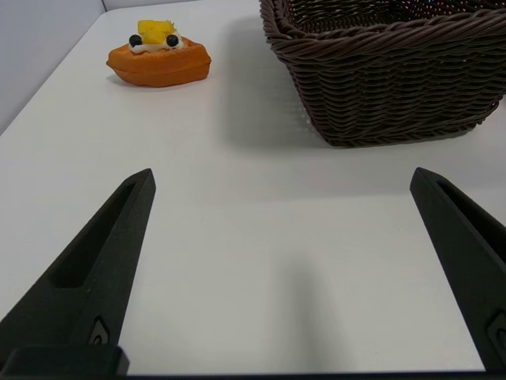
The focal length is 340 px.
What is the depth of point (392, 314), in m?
0.18
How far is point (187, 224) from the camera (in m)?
0.24
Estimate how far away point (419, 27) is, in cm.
18.5
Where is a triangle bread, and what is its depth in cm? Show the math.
Position in the image: (158, 58)
Opposite edges: (142, 85), (180, 35)
Span in pixels = sqrt((180 - 142)^2 + (85 - 35)^2) = 63 px
Actual span ≈ 6.9 cm
Depth = focal length * actual span / span in pixels = 340 * 6.9 / 63 = 37.2 cm
